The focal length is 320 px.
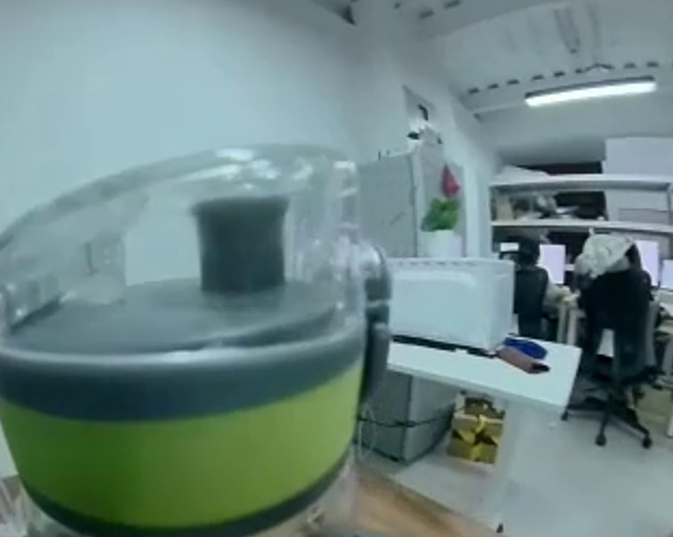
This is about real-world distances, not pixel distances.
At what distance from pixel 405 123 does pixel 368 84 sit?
1.251ft

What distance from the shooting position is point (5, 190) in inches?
29.21

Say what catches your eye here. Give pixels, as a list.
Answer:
- clear green-banded jar (181,396)

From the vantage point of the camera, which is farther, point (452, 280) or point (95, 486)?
point (452, 280)

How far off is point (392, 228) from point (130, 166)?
1.154 m

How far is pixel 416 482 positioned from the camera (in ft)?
4.641

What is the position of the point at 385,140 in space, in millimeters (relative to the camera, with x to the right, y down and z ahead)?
(335, -811, 2228)

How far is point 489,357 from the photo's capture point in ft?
2.931

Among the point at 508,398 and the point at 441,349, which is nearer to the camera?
the point at 508,398

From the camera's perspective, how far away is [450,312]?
96.0 cm

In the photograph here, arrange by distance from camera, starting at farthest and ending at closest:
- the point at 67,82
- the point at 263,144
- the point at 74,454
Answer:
1. the point at 263,144
2. the point at 67,82
3. the point at 74,454

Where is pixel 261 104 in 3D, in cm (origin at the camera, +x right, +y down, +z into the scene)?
(-31.5, -81.8, 159.4)

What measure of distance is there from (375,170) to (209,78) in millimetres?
863

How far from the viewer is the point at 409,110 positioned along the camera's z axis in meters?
2.271

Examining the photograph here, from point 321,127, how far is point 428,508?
6.165 ft

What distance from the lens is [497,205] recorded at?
12.355 feet

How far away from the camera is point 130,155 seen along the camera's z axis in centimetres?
109.4

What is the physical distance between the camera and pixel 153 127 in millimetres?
1176
